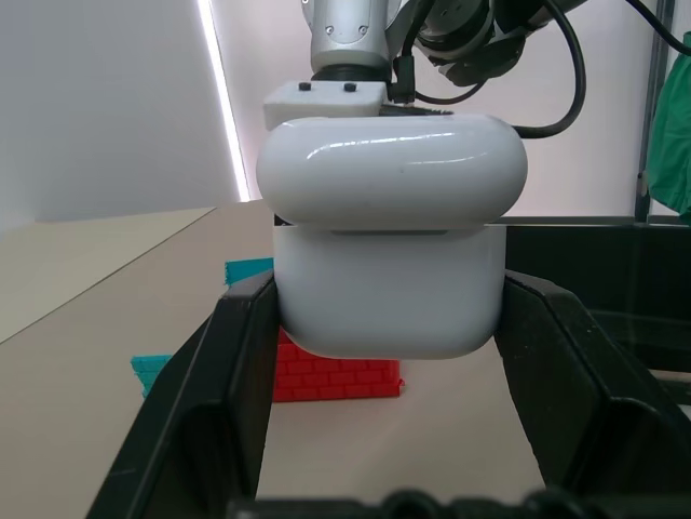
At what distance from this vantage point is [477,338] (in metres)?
0.085

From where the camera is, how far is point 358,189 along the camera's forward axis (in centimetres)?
7.3

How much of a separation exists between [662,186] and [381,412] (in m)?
0.797

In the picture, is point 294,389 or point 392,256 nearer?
point 392,256

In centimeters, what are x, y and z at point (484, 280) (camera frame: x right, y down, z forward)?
(2.7, 0.4, 8.2)

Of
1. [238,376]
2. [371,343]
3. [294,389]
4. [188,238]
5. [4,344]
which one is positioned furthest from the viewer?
[188,238]

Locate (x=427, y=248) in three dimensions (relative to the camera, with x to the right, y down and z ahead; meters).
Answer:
(0.016, -0.003, 0.082)

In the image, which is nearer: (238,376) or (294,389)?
(238,376)

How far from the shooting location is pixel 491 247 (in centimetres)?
8.1

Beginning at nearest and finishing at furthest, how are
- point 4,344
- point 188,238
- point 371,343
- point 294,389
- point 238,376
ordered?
point 238,376, point 371,343, point 294,389, point 4,344, point 188,238

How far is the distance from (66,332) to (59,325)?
21 millimetres

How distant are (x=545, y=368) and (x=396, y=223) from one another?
3.5 centimetres

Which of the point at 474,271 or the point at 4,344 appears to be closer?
the point at 474,271

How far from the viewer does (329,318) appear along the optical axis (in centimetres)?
8.8

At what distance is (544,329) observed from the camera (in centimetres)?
7.2

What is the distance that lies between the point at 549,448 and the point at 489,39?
30.5 cm

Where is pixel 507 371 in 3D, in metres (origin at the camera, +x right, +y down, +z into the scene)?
(0.034, 0.023, 0.088)

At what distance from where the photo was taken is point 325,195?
0.243 ft

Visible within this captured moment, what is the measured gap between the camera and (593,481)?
63mm

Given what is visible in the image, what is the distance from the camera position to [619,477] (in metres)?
0.061

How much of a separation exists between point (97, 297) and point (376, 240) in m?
0.419

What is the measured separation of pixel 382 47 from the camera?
0.705 ft

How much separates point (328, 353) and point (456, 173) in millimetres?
45
